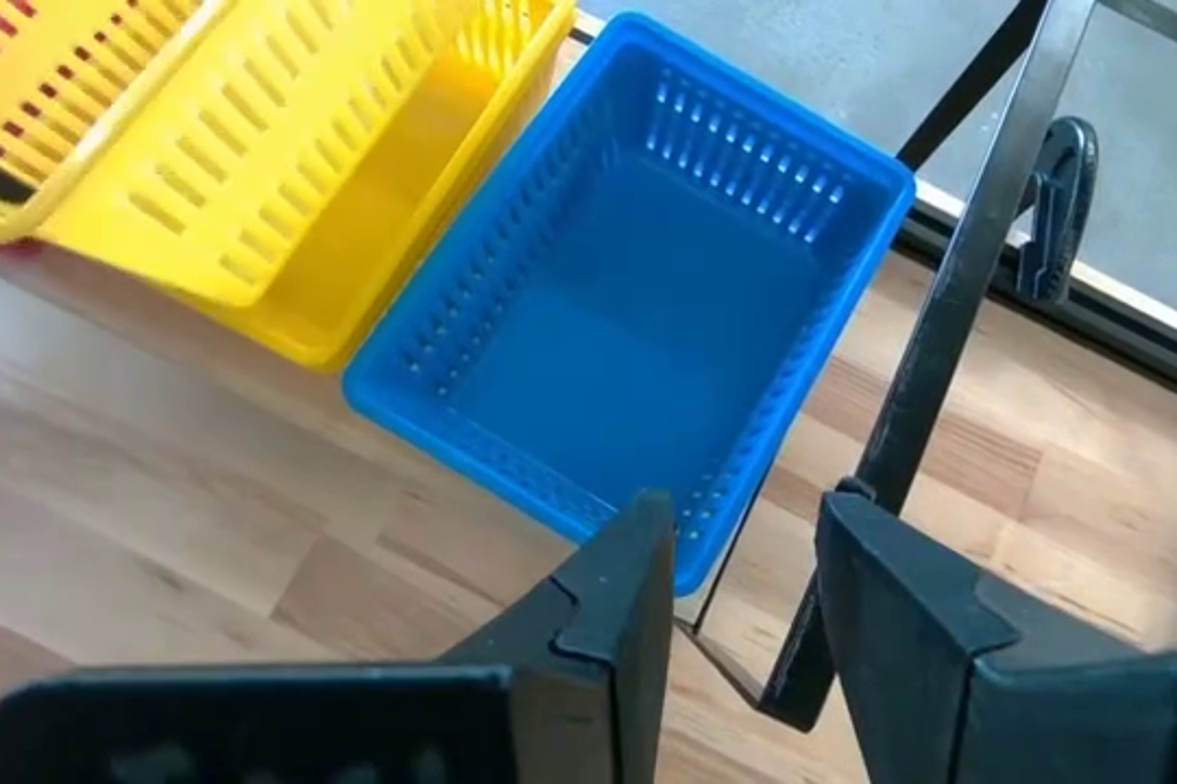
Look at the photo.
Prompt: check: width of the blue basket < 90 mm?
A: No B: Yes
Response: A: No

